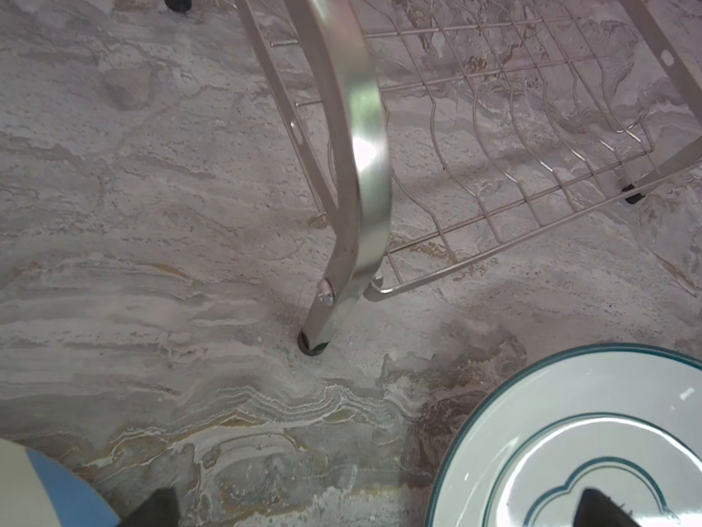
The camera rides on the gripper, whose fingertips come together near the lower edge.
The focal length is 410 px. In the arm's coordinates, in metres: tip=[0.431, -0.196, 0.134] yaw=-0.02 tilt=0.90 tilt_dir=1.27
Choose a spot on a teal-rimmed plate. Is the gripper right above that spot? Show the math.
Teal-rimmed plate: at (621, 419)
Where the gripper would land: (289, 486)
Offset right in the picture ~ 0.160 m
Offset up in the picture ~ 0.028 m
Picture right, in the arm's axes = (cos(yaw), sin(yaw)) = (cos(-0.02), sin(-0.02)) = (1.000, -0.020)
Picture up, in the arm's axes = (-sin(yaw), cos(yaw)) = (0.020, 1.000)
Move = offset right * picture right + offset up * picture up = 0.160 * (1.000, -0.020) + 0.028 * (0.020, 1.000) = (0.161, 0.025) m
New position = tip + move = (0.431, -0.196) + (0.161, 0.025) = (0.592, -0.171) m
Length of the move = sqrt(0.161**2 + 0.025**2) = 0.163 m
Lined up (within 0.02 m)? 0.163 >= 0.02, so no
